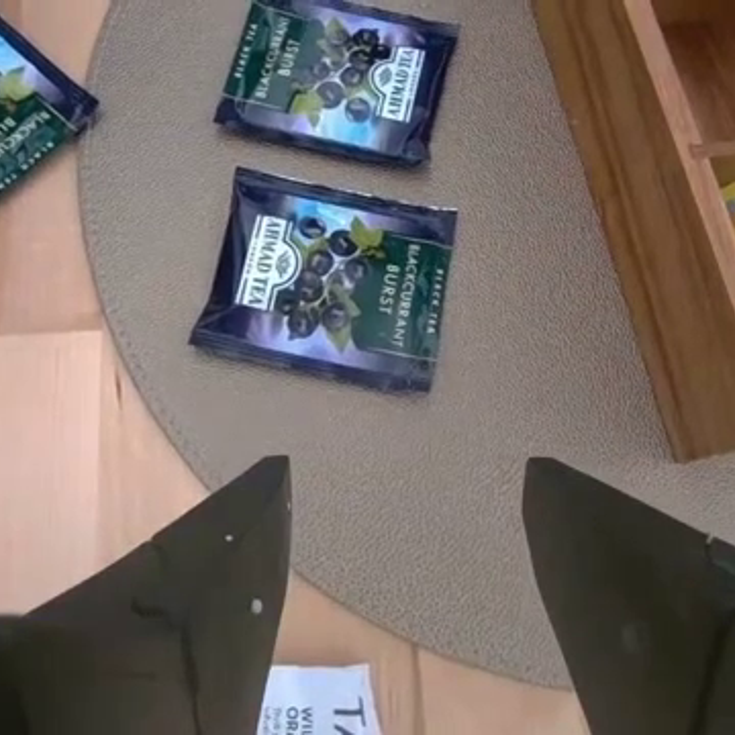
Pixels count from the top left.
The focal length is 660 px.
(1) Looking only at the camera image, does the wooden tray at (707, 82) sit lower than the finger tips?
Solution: No.
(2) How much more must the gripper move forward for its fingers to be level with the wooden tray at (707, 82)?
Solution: About 17.1 centimetres, forward only.
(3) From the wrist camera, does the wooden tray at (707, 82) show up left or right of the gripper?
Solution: Right, judging by the image.
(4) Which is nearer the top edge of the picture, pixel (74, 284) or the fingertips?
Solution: Pixel (74, 284) is closer to the top edge than the fingertips.
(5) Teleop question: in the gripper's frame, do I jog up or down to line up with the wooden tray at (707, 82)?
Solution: It's up in the gripper's frame.
